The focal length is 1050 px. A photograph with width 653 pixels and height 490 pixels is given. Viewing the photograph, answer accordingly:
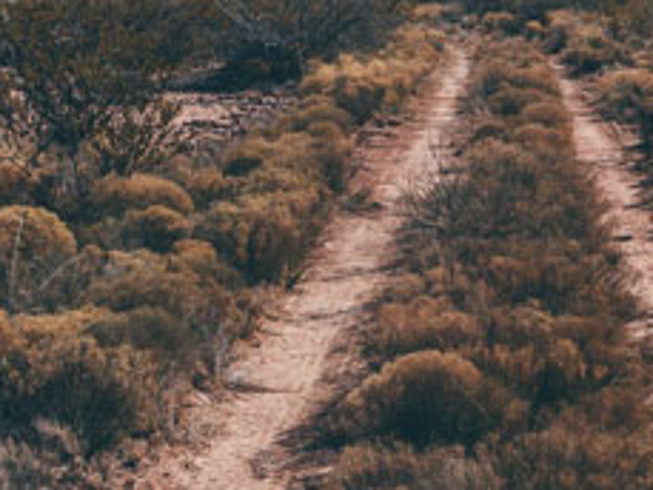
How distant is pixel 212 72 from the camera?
32.2m

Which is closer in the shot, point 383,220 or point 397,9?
point 383,220

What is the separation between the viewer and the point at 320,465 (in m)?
8.42

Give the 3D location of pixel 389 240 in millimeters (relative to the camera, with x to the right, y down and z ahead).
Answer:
(958, -56, 15091)

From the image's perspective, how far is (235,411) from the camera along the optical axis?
31.7 feet

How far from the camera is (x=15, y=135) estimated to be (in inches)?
676

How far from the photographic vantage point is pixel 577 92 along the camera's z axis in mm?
29213

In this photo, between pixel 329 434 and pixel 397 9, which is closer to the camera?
pixel 329 434

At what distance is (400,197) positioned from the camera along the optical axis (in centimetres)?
1719

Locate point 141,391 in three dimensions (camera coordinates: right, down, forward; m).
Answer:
(-1.50, 1.24, 9.13)

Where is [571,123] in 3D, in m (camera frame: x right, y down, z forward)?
(5.47, -2.68, 22.81)

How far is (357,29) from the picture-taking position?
34.7 meters

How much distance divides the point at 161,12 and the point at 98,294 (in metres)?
11.1

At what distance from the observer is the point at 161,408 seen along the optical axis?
9.33 metres

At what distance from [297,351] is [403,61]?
22216 mm

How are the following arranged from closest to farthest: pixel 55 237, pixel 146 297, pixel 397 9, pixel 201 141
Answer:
pixel 146 297 < pixel 55 237 < pixel 201 141 < pixel 397 9

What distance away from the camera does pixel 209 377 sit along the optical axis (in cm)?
1030

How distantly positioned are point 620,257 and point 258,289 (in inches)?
179

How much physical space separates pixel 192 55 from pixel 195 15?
188 cm

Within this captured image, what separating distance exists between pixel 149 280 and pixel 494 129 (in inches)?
454

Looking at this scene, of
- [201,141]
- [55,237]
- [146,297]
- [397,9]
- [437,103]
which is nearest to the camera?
[146,297]

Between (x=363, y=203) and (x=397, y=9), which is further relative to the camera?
(x=397, y=9)

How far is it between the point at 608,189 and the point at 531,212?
14.1 ft
